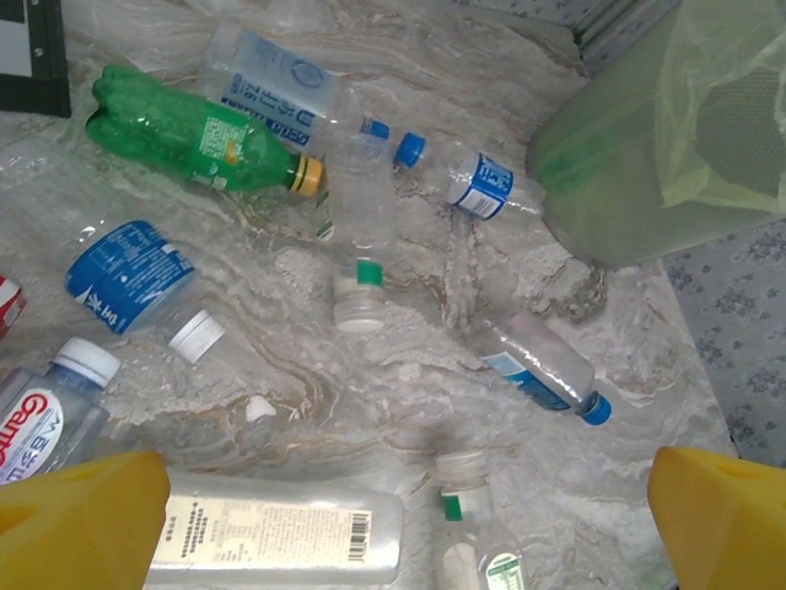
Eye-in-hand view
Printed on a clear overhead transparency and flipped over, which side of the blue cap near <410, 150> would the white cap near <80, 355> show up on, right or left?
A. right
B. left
A
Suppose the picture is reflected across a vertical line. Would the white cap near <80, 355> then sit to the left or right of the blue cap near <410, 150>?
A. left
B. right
B
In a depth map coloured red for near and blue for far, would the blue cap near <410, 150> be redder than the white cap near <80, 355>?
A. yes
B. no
B
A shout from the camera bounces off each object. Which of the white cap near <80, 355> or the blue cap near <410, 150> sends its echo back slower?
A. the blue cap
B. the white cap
A
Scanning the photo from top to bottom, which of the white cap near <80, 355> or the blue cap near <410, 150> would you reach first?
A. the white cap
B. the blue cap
B
